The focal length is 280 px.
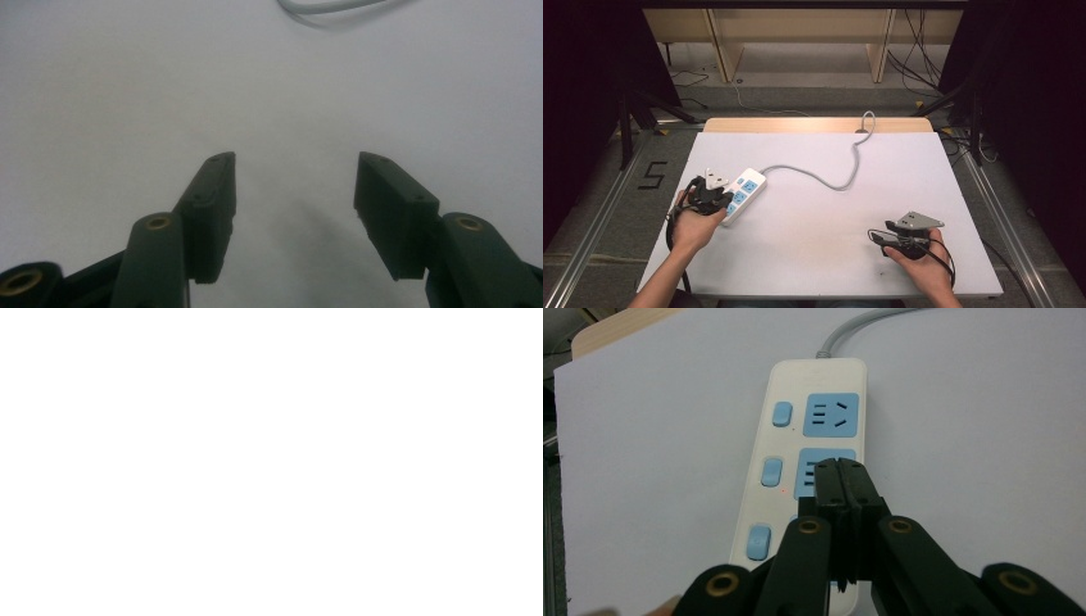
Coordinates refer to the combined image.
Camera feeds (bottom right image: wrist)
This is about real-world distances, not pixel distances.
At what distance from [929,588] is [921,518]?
130 millimetres

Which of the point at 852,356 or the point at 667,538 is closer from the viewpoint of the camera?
the point at 667,538

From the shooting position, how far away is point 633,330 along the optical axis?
1.124 feet

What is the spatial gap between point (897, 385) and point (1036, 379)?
99 mm

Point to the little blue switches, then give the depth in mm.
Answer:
[771,472], 170 mm

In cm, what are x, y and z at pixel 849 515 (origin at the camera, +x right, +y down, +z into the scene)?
(1.0, 1.5, 7.9)

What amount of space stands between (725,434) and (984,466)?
0.19 meters

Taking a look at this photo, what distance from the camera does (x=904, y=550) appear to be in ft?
0.20

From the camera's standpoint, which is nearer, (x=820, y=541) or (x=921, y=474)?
(x=820, y=541)

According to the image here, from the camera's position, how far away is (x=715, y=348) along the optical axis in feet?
0.90

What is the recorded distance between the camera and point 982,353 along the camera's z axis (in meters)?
0.22

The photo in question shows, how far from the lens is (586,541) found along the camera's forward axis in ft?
0.67

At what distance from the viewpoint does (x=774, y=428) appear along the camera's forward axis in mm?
185

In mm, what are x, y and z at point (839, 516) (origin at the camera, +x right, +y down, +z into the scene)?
(7, 15, 79)

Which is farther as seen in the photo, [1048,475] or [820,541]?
[1048,475]

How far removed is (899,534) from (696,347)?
0.29 m

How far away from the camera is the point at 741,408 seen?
0.23 metres

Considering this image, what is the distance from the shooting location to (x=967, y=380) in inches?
8.30
